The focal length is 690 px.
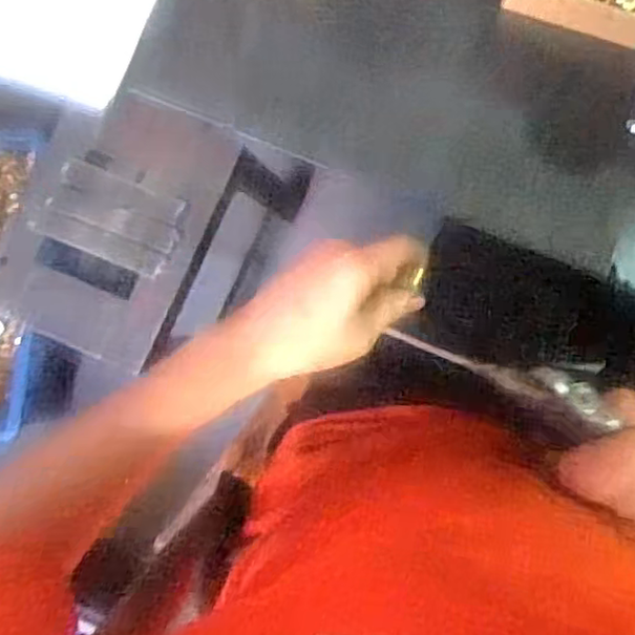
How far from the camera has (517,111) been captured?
43.8cm

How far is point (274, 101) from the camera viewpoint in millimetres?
457

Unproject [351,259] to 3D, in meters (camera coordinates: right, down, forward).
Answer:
(0.020, -0.034, 0.397)

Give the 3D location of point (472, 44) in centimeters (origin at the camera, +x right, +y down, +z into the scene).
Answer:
(10.5, -18.5, 44.0)

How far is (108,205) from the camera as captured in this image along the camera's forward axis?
700 millimetres

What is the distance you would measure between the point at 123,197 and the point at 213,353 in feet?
1.108

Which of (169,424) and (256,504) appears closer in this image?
(169,424)

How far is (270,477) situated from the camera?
1.874 ft

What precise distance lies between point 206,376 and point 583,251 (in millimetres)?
248

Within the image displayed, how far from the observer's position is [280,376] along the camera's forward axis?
41.4cm

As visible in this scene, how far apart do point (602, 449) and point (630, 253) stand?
0.400ft

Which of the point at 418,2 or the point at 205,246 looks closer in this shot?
the point at 418,2

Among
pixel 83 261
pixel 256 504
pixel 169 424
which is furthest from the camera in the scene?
pixel 83 261

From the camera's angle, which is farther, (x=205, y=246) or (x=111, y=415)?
(x=205, y=246)

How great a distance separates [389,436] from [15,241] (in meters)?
0.430

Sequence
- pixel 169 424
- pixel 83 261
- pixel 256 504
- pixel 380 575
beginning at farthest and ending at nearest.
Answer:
1. pixel 83 261
2. pixel 256 504
3. pixel 169 424
4. pixel 380 575

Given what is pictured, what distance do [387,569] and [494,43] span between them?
1.066ft

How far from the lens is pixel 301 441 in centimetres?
57.5

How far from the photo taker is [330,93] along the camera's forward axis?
457 mm

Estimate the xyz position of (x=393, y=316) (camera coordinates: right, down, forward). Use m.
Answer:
(0.048, -0.002, 0.431)

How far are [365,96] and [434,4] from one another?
0.077m

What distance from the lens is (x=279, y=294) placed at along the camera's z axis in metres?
0.414

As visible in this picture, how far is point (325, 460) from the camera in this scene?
0.547m
